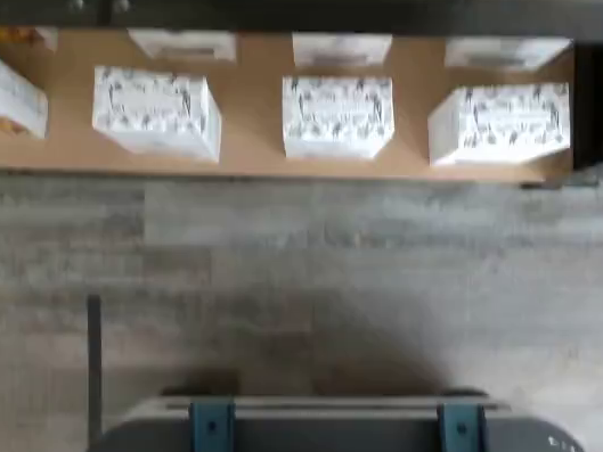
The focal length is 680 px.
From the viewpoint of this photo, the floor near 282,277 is 0.989 m away.
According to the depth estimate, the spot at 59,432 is 0.983 m from the camera.
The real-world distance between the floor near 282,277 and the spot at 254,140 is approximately 0.205 m.
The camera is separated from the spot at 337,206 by 0.992 m.
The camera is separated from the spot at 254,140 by 0.915 m.
